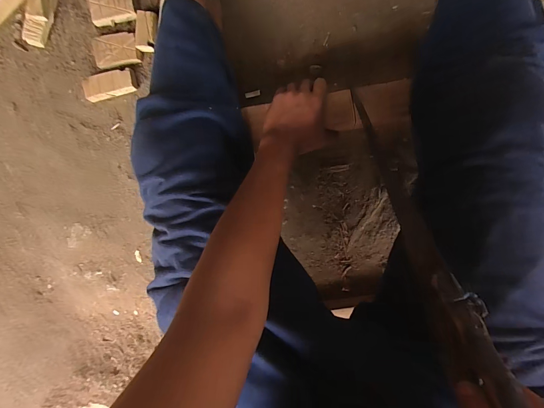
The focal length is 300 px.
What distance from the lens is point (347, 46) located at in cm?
55.8

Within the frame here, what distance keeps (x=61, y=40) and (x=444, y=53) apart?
725mm

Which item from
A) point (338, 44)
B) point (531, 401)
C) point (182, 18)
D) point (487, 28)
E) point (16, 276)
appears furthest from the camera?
point (16, 276)

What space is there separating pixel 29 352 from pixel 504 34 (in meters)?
1.06

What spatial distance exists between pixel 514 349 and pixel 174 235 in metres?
0.37

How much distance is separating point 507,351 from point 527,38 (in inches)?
13.03

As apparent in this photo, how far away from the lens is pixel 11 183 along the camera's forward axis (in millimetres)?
667

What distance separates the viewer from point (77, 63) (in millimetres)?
628

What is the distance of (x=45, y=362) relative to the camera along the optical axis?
28.59 inches

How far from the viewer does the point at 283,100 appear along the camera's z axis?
413 mm

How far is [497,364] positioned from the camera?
211 millimetres

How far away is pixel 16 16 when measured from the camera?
618 millimetres

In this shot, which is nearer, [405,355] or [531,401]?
[531,401]

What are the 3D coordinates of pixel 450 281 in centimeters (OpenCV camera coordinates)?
(15.4, 6.6, 25.1)

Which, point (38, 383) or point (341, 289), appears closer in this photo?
point (341, 289)

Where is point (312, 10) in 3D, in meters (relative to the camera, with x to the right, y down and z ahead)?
(0.080, -0.371, 0.559)

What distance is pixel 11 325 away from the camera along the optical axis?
70.9 centimetres

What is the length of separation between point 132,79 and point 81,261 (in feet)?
1.30

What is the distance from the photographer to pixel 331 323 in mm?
388

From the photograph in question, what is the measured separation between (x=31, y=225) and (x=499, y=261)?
2.745ft

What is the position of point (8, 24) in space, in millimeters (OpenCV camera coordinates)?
(-543, -371, 623)

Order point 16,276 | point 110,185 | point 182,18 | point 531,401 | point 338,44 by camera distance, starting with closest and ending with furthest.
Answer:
point 531,401 < point 182,18 < point 338,44 < point 110,185 < point 16,276

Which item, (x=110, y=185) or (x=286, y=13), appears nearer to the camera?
(x=286, y=13)
